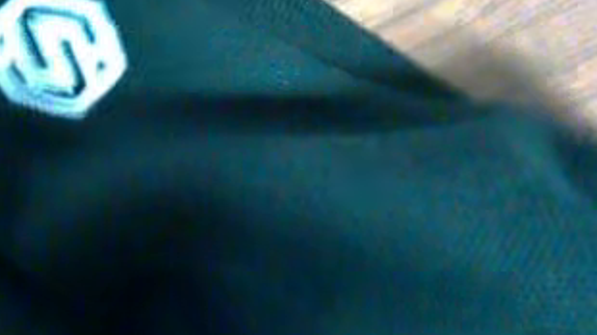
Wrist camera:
Which way should a virtual pan shift the view, right or left, so that the white hexagon logo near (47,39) drifts toward the edge?
Right.
Which side should I shove the white hexagon logo from, left or right, so it slides out of the frame across the more distant side edge?
Left.
